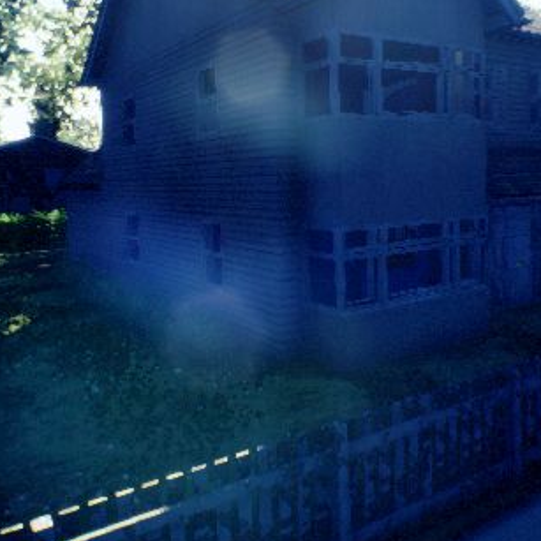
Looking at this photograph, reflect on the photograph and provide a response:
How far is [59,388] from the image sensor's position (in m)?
9.82

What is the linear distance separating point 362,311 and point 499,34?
7946mm

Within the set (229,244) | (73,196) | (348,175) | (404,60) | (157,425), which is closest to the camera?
(157,425)

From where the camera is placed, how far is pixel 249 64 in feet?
35.3

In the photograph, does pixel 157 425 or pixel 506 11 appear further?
pixel 506 11

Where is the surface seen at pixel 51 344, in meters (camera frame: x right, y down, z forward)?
(-4.78, 1.54, 12.37)

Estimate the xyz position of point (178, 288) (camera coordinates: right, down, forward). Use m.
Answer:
(-2.38, 0.37, 14.56)

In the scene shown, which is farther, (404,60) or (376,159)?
(404,60)

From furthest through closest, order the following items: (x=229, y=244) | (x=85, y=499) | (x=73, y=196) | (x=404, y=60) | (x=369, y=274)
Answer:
1. (x=73, y=196)
2. (x=404, y=60)
3. (x=229, y=244)
4. (x=369, y=274)
5. (x=85, y=499)

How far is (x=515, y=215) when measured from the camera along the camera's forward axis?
1481cm

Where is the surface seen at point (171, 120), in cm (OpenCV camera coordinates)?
(-254, -387, 1392)

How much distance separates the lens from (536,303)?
15359 mm

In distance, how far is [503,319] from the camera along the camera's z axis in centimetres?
1384

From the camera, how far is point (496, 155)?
45.4 feet

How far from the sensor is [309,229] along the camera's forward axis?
1109 cm

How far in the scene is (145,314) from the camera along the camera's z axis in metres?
13.5

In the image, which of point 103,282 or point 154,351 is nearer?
point 154,351

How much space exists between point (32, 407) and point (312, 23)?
26.5 feet

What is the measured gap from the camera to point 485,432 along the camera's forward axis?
654cm

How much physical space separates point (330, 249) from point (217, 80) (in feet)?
14.8

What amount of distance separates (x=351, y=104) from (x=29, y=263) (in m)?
19.0

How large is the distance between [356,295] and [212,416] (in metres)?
3.79

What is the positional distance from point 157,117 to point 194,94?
2.24m
